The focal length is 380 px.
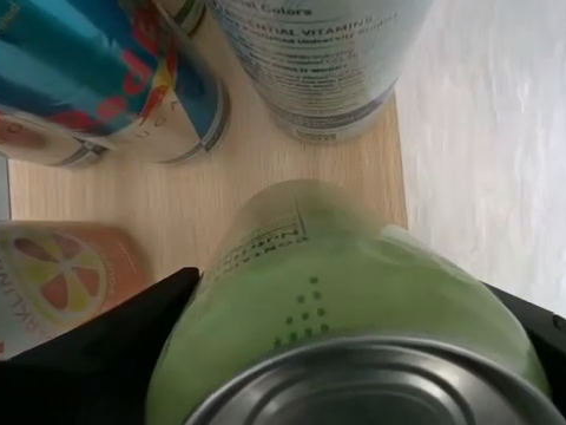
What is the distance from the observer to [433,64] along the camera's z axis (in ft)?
0.682

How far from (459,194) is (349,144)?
0.077m

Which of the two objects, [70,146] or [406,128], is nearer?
[70,146]

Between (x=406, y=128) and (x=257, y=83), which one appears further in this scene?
(x=406, y=128)

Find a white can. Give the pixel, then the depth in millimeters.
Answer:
(329,59), 81 millimeters

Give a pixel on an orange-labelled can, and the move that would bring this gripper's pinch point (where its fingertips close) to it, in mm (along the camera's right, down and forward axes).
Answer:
(11, 283), offset (-81, -1, -9)

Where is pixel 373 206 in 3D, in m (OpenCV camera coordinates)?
(0.039, -0.003, 0.165)

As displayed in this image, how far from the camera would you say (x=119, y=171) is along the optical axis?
178 mm

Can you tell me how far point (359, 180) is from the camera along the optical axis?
0.543 feet

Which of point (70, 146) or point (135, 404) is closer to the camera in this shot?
point (135, 404)

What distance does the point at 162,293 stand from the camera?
3.35 inches

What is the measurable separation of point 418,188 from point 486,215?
0.038 m

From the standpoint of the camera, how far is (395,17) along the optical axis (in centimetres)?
7.1

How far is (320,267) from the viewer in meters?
0.062

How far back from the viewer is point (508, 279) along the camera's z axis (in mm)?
200

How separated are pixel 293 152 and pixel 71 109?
0.094 metres

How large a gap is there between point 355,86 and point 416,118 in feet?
0.401

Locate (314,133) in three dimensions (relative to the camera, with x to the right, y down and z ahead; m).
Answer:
(0.012, -0.030, 0.147)

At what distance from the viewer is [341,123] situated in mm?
134
